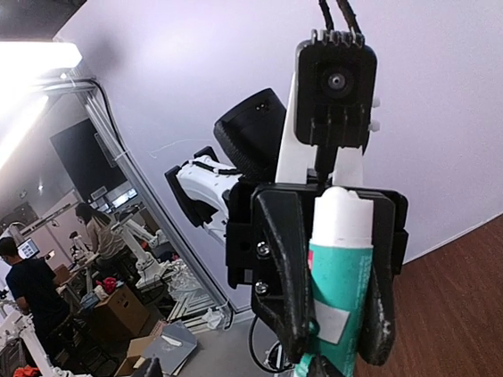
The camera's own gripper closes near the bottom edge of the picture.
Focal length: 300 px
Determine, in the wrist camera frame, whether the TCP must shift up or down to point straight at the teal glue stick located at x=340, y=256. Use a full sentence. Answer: Aiming the end effector at the teal glue stick located at x=340, y=256 requires, in the camera image, a move up.
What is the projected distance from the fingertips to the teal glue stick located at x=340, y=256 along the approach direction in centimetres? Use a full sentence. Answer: In the pointing direction, the distance still to close between the jaws and the teal glue stick located at x=340, y=256 is 1.6 cm.
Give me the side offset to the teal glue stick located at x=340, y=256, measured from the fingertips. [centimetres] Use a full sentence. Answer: With respect to the gripper tips, the lateral displacement of the teal glue stick located at x=340, y=256 is 3.3 cm to the right.
